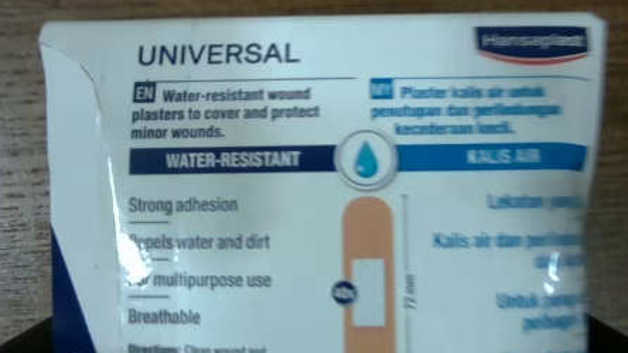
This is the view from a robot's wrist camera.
depth of the spot at pixel (442, 124)	2 inches
the spot at pixel (477, 98) distance from the spot at pixel (137, 47)	2 inches
the spot at pixel (572, 84) depth	2 inches
distance camera to the spot at pixel (477, 98)	2 inches
